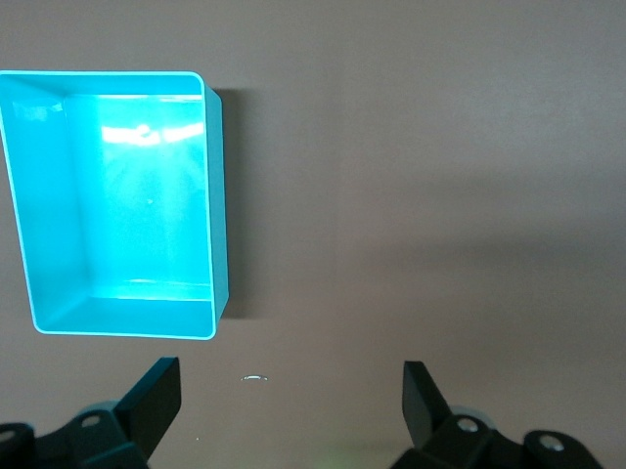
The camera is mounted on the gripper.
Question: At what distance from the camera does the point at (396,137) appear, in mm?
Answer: 517 mm

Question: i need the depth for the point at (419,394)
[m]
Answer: 0.125 m

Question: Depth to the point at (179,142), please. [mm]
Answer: 530 mm

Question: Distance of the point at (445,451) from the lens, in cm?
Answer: 9.1 cm

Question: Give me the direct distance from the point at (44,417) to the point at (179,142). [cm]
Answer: 53.2 cm

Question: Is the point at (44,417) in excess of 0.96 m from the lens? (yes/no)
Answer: no

